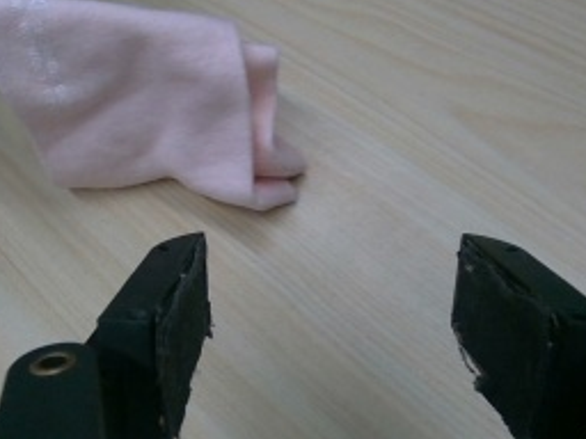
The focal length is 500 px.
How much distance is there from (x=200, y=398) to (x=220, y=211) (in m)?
0.070

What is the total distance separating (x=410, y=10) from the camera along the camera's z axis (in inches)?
9.30

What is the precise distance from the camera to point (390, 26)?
0.762 ft

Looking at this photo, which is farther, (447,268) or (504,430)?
(447,268)

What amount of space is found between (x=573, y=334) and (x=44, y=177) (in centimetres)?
20.0

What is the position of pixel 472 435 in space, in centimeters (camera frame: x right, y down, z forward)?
(5.4, 6.5, 14.7)

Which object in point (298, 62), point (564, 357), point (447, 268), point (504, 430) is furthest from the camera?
point (298, 62)

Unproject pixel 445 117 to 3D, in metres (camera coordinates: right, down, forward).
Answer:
(0.062, -0.041, 0.205)

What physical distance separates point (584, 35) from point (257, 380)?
203 mm

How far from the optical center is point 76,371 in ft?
0.208

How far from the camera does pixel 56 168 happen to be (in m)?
0.185

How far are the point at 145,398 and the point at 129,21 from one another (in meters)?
0.125

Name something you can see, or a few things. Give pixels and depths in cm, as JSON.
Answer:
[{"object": "cloth", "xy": [138, 97], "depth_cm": 16.9}]

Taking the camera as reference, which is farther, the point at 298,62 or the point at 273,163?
the point at 298,62

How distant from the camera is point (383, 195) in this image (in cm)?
18.9

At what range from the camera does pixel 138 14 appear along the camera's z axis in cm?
15.6

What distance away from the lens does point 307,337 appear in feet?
0.541

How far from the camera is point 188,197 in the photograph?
19.5cm
